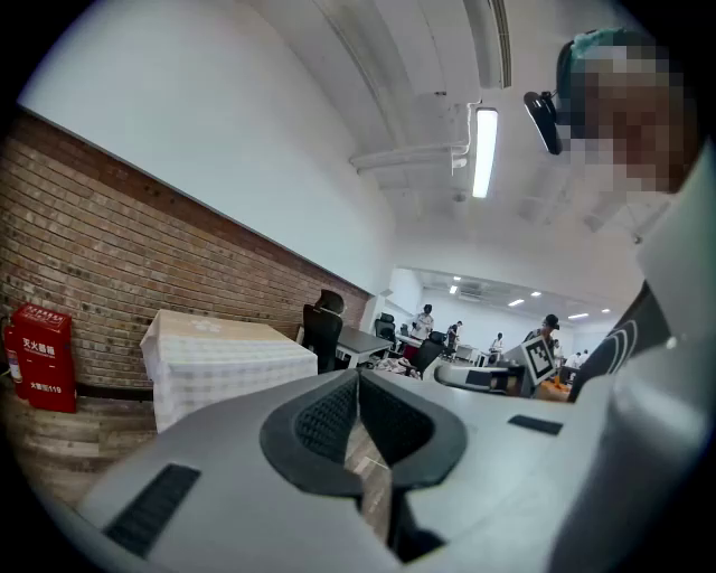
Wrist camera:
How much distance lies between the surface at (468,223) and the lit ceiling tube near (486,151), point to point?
1.86 m.
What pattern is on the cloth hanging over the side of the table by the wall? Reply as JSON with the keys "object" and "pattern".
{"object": "tablecloth", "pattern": "checked"}
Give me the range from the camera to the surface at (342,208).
1.89 m.
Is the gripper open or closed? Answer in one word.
Open
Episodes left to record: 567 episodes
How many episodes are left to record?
567 episodes
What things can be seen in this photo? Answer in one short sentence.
There is a gripper, a red fire extinguisher box, a cloth-covered table, office chairs, desks, ceiling lights and several people.
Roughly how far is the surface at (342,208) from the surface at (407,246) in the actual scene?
1.79 m.
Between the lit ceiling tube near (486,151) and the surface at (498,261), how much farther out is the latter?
1.29 m.
